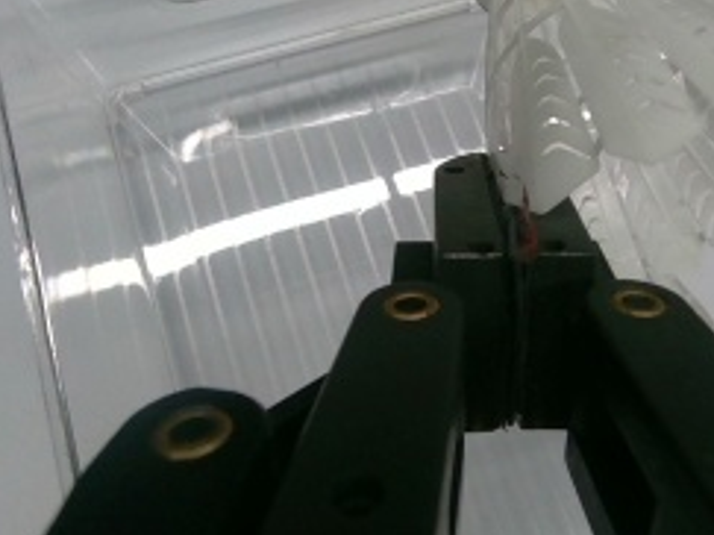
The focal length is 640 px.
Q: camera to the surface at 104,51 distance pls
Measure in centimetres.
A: Its depth is about 24.1 centimetres.
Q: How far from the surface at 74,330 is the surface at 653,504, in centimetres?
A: They're about 19.4 centimetres apart.
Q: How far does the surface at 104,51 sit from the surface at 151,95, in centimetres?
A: That's roughly 2.5 centimetres.
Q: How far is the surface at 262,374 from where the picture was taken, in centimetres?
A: Looks like 20.9 centimetres.
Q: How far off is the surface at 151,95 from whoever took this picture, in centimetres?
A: Maybe 23.5 centimetres.
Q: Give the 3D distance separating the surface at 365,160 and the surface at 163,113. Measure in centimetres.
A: roughly 7.3 centimetres
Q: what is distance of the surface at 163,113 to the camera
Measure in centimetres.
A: The camera is 23.4 centimetres from the surface at 163,113.
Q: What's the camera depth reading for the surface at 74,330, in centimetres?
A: 21.5 centimetres.
